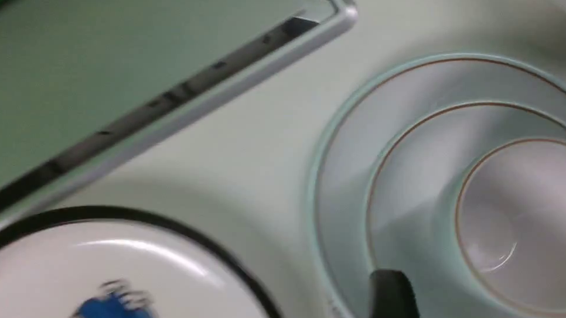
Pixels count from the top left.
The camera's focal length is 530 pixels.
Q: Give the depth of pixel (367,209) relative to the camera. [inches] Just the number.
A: 10.0
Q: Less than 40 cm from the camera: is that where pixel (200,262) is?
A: Yep
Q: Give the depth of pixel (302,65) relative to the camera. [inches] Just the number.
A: 10.9
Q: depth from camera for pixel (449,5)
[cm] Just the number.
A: 28.7
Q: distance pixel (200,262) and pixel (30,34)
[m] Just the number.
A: 0.138
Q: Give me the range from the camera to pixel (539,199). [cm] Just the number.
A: 27.3
